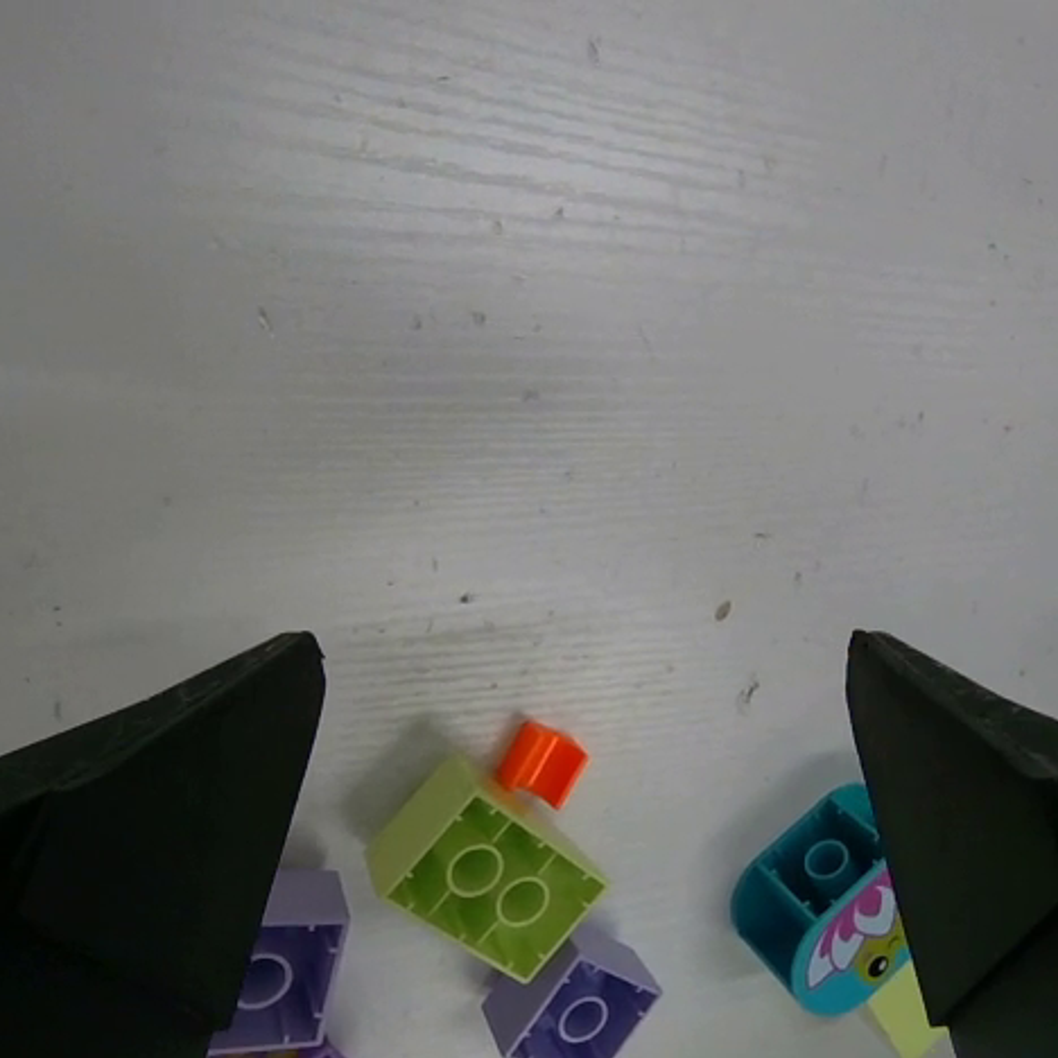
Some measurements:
(1) Keeping the orange stud visible while masking the teal printed brick located at 821,894, from which side of the image should a card slide in: right or left?
Solution: right
(2) If the robot must push one through a tight opening, which is the riskier choice, the lime green brick located at 489,869 or the orange stud?
Solution: the lime green brick
(3) If the camera pans right, does the teal printed brick located at 821,894 leave the frame earlier or later than whatever is at the centre right now?
Solution: later
(4) Suppose you set the lime green brick located at 489,869 and the orange stud one over the other. Which one could fully conceal the other beneath it, the lime green brick located at 489,869 or the orange stud?
Solution: the lime green brick
